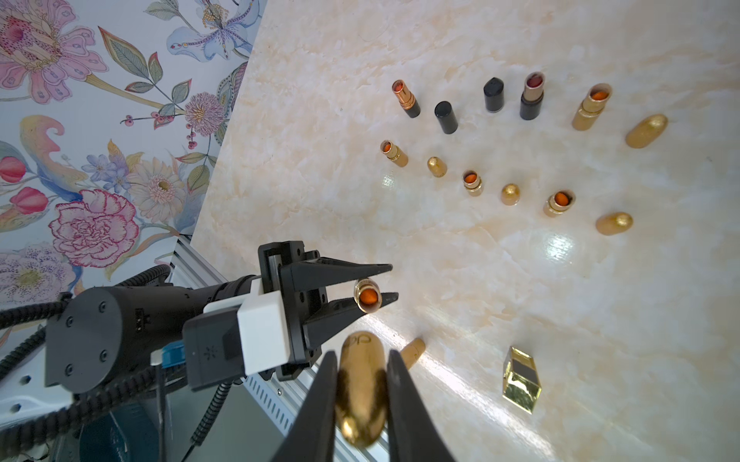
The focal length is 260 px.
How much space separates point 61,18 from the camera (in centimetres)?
39.5

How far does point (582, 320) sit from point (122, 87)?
0.769 m

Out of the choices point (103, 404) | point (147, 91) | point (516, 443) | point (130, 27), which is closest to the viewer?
point (103, 404)

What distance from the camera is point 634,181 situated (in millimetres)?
251

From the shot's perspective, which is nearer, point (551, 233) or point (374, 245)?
point (551, 233)

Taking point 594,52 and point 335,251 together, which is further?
point 335,251

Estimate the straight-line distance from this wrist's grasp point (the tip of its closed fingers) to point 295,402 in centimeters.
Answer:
39.9

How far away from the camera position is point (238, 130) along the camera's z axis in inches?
22.53

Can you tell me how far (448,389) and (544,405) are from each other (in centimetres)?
9.5

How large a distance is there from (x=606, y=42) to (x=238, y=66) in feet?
2.222

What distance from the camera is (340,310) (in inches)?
7.78

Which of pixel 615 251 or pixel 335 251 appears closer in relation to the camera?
pixel 615 251

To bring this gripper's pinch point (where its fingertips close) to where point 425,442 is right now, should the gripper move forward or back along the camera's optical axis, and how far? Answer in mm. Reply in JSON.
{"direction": "back", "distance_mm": 36}

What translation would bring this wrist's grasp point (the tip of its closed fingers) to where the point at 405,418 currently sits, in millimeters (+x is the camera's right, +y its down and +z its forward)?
(11, -4, -29)

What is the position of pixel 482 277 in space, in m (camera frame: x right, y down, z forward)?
(0.143, 0.061, 0.306)

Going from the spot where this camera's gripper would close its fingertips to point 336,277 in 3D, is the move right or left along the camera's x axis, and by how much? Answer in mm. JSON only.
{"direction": "left", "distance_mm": 19}

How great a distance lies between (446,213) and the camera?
33.4cm

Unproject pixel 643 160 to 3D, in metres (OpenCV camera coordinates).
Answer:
(0.273, -0.055, 0.250)

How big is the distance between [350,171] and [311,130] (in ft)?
0.388

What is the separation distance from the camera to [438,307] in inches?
12.85

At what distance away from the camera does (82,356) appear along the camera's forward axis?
5.91 inches

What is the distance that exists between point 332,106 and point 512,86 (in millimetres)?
271

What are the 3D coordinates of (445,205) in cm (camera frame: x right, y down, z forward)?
(11.0, -2.1, 33.6)

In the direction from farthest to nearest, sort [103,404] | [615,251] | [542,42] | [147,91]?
[147,91], [542,42], [615,251], [103,404]

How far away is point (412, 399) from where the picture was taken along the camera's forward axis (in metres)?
0.072

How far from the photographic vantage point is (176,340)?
175 millimetres

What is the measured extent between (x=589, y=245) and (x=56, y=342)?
430 mm
